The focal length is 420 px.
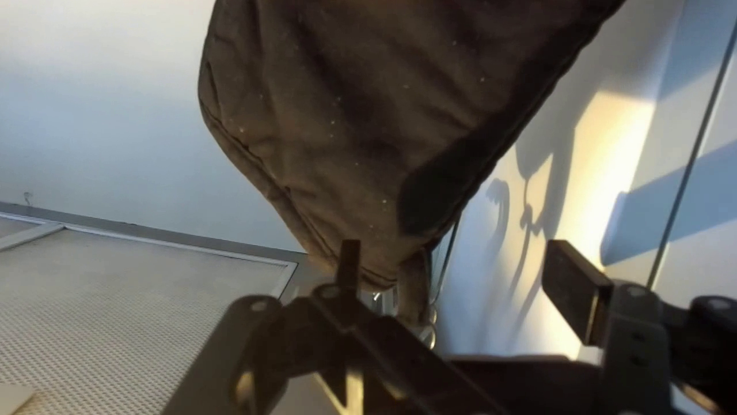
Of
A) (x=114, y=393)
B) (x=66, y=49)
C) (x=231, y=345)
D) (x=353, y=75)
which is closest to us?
(x=231, y=345)

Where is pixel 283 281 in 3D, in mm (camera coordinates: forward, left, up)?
(421, 88, -72)

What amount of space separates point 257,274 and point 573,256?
34.2 cm

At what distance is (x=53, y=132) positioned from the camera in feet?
1.558

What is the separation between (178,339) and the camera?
29.7 cm

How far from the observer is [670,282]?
0.526 feet

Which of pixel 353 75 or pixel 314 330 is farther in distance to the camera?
pixel 353 75

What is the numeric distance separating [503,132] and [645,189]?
6.0cm

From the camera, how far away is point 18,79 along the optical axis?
46.3 cm

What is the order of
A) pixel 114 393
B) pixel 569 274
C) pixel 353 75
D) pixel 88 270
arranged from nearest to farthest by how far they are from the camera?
1. pixel 569 274
2. pixel 353 75
3. pixel 114 393
4. pixel 88 270

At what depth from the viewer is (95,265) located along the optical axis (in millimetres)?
382

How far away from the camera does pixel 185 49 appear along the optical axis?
17.77 inches

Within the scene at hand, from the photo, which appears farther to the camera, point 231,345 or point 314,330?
point 314,330

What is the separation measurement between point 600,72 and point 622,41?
1.6 cm

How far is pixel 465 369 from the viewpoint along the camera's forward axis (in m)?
0.080

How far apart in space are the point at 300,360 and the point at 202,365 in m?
0.033

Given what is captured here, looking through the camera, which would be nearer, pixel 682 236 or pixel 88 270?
pixel 682 236

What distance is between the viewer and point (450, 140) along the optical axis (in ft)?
0.520

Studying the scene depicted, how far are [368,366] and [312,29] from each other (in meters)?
0.129

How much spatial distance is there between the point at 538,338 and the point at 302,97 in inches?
6.39

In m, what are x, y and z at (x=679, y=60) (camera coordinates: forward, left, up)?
(0.152, -0.110, 0.053)

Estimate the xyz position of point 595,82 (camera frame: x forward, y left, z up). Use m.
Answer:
(0.199, -0.105, 0.059)

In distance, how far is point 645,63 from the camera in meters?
0.163
